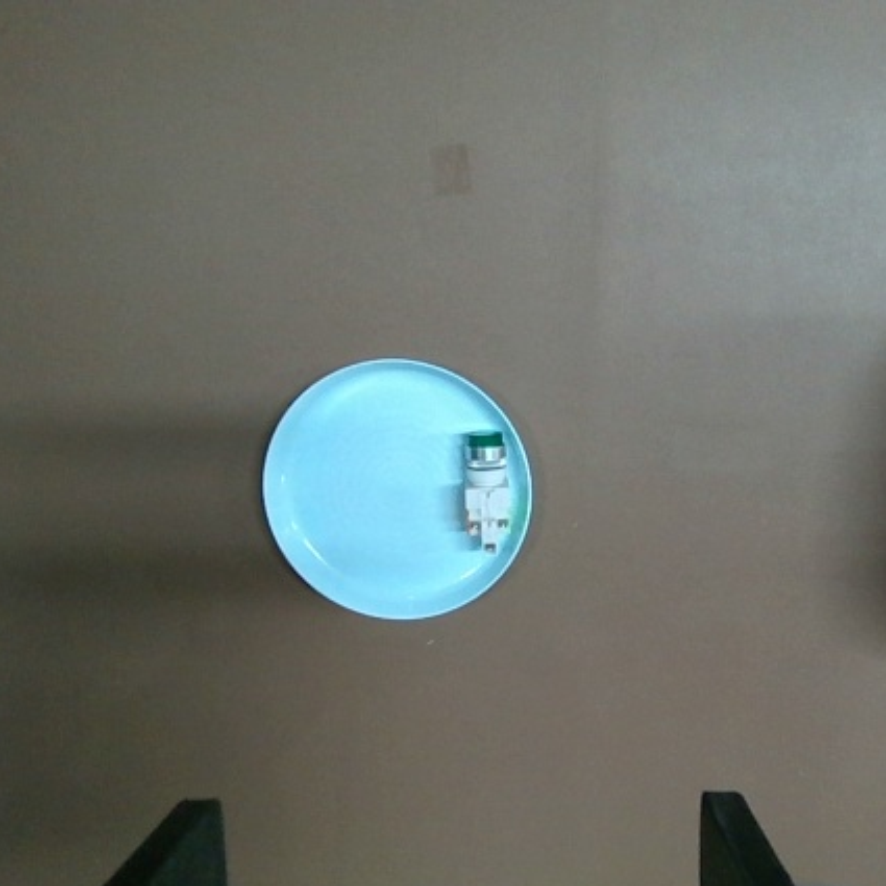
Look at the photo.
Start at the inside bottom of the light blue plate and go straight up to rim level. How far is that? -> Approximately 1.2 centimeters
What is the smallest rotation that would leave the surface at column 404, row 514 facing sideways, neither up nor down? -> Approximately 89 deg
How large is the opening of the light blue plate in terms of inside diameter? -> Approximately 17.4 centimeters
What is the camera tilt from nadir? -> Approximately 11 deg
